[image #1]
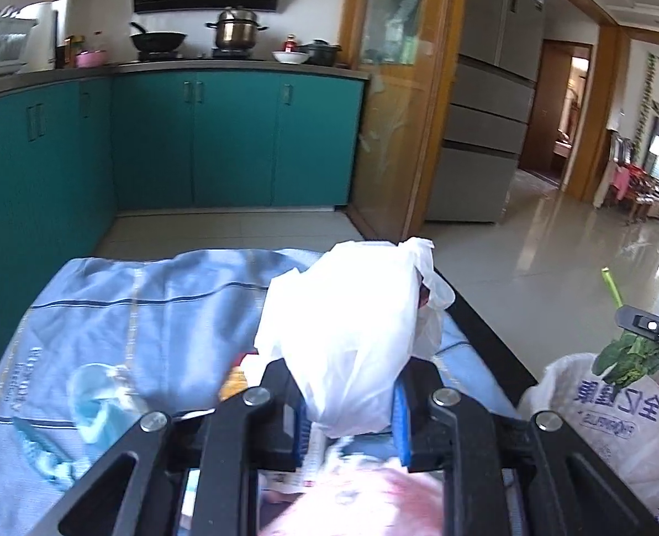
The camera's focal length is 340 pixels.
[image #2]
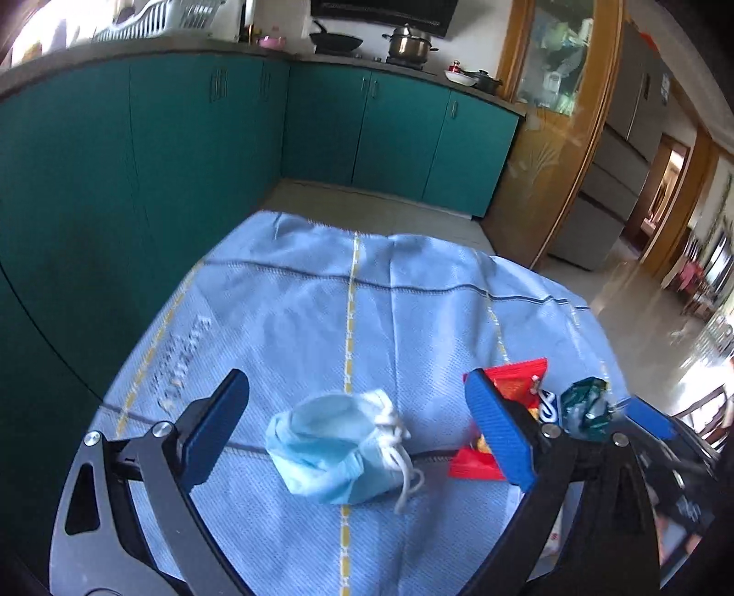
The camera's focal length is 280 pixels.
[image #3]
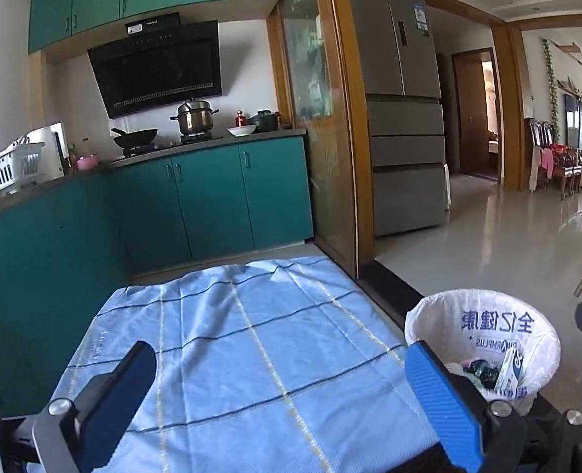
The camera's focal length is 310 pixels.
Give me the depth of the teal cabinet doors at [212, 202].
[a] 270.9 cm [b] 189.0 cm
[b]
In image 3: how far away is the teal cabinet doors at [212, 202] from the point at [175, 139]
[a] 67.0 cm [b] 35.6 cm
[a]
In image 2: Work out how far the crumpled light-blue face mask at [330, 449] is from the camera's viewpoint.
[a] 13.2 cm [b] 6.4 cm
[a]
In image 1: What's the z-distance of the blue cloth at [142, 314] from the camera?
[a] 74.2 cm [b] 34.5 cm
[b]
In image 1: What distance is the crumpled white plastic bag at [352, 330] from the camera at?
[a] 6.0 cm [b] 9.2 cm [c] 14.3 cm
[b]
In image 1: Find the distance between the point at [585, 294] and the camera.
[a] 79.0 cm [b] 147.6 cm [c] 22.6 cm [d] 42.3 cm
[b]
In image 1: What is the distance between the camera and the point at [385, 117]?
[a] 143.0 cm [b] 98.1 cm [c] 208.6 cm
[a]
